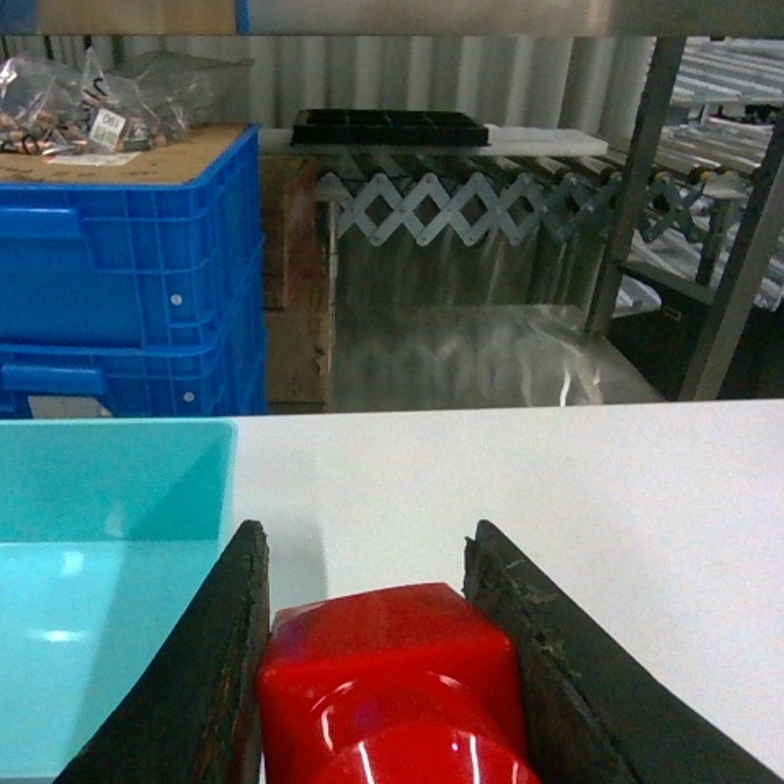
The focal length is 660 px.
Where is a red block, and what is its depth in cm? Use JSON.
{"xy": [391, 686], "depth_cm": 7.4}
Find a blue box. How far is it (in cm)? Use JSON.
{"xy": [43, 265], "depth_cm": 61.6}
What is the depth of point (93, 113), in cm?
77.1
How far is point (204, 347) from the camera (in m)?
0.654
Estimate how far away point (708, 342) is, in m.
1.028
